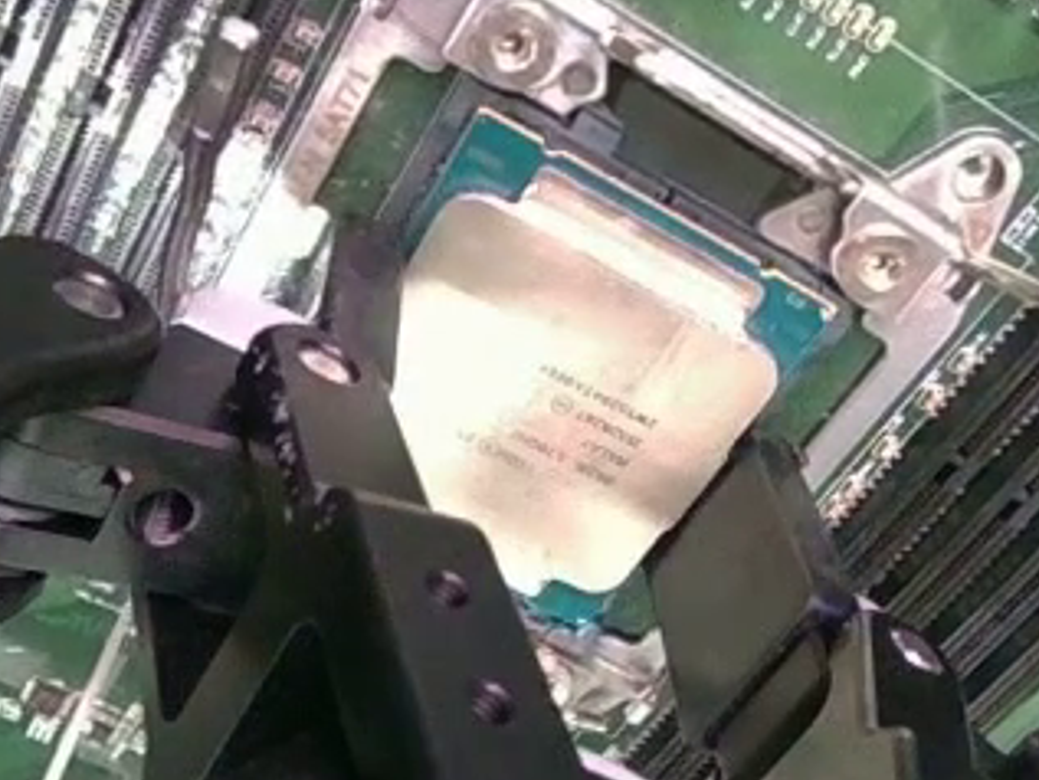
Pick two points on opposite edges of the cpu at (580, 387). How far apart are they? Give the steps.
Actual size ~ 4.1 cm
Edge pixels: (404, 284), (715, 467)
Apparent size = sqrt((715 - 404)**2 + (467 - 284)**2) = 361 px
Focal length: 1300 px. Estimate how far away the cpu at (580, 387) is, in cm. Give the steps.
Distance = focal length * actual size / apparent size = 1300 * 4.1 / 361 = 14.8 cm
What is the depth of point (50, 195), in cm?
14.5
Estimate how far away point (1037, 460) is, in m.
0.158
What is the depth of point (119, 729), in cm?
19.0
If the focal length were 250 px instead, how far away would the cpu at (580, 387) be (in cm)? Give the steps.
Distance = focal length * actual size / apparent size = 250 * 4.1 / 361 = 2.8 cm
